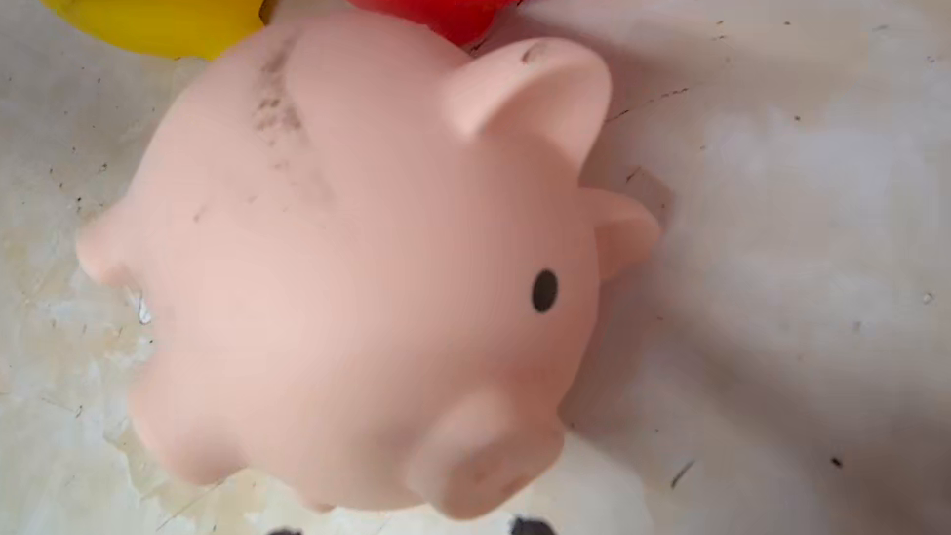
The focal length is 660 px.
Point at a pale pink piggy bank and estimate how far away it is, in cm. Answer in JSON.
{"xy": [363, 237], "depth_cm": 11.1}
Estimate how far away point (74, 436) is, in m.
0.26
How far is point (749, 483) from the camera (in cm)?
15.3
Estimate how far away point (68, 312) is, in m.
0.29
